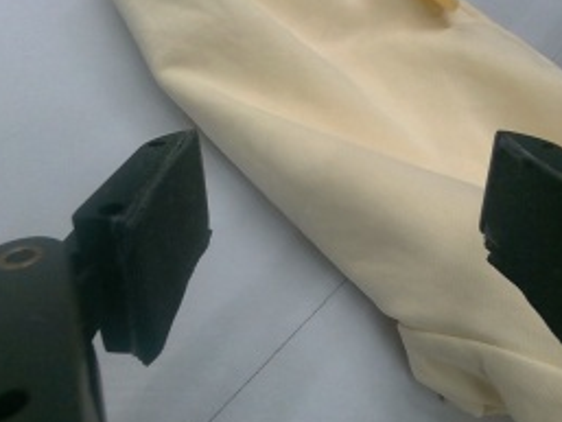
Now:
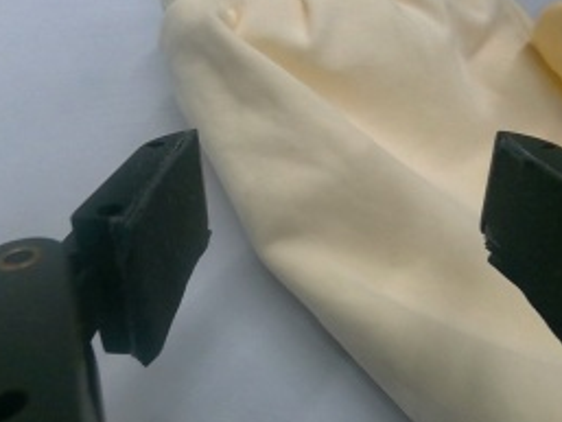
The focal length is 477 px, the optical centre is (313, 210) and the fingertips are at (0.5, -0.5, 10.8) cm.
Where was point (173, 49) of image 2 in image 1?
out of view
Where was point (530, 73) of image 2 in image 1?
out of view
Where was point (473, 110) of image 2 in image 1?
[343, 2]
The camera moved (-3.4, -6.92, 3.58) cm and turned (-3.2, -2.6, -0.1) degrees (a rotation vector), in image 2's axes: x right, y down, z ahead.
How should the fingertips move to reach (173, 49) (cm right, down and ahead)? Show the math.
In image 1: out of view, so can't triangulate
Estimated depth ≈ 13.1 cm
Right of the camera = (x - centre x) · depth / focal length = (173 - 313) · 13.1 / 477 = -3.8 cm
Down from the camera = (y - centre y) · depth / focal length = (49 - 210) · 13.1 / 477 = -4.4 cm
Offset = (right, down, depth) - fingertips = (-3.8, -4.4, 13.1) - (0.5, -0.5, 10.8) = (-4.3, -3.9, 2.3) cm
Between the fingers? no
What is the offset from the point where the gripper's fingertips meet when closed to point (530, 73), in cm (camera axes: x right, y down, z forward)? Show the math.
In image 1: out of view, so can't triangulate
Estimated depth ≈ 18.1 cm
Right of the camera = (x - centre x) · depth / focal length = (530 - 313) · 18.1 / 477 = 8.2 cm
Down from the camera = (y - centre y) · depth / focal length = (73 - 210) · 18.1 / 477 = -5.2 cm
Offset = (right, down, depth) - fingertips = (8.2, -5.2, 18.1) - (0.5, -0.5, 10.8) = (7.7, -4.7, 7.3) cm
Between the fingers? no
